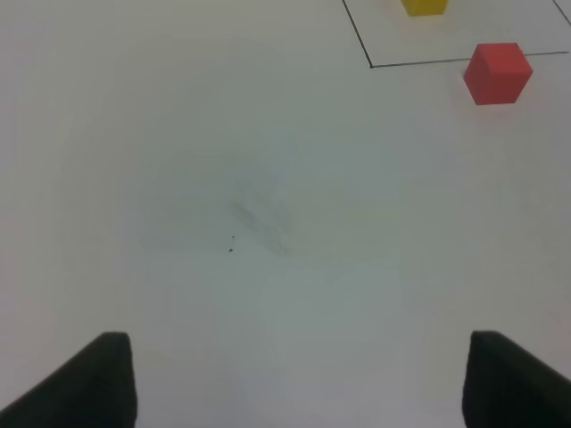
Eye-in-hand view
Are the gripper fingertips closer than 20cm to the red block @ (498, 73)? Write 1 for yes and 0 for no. 0
